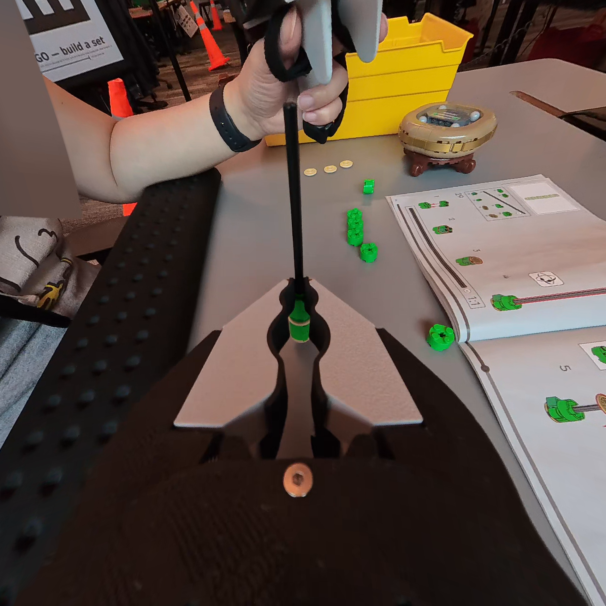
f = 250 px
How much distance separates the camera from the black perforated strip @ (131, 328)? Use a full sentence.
The distance between the camera and the black perforated strip @ (131, 328) comes out to 19.5 cm.
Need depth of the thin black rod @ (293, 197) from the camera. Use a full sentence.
The distance between the lens and the thin black rod @ (293, 197) is 10.6 cm.
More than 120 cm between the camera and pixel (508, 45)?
yes
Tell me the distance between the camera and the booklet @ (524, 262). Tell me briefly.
The booklet @ (524, 262) is at a depth of 20.8 cm.
